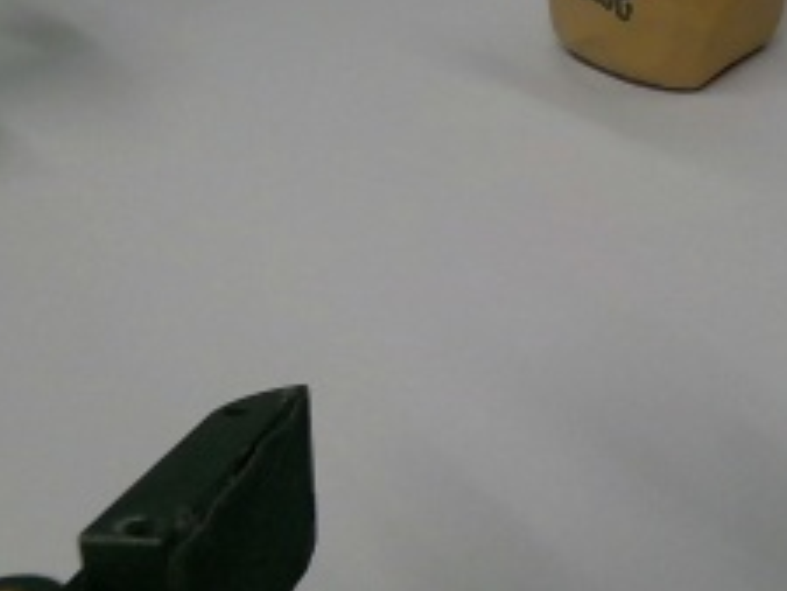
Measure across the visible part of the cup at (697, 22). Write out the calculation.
Real span ≈ 7.9 cm
Endpoints: (554, 22), (778, 22)
Apparent span = 778 - 554 = 224 px
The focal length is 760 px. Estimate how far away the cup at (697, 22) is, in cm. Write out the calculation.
Depth = focal length · real span / apparent span = 760 · 7.9 / 224 = 26.8 cm
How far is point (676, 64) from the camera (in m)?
0.258
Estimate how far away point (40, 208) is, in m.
0.281
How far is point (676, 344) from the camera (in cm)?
19.0
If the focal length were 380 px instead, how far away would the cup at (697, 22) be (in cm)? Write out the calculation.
Depth = focal length · real span / apparent span = 380 · 7.9 / 224 = 13.4 cm
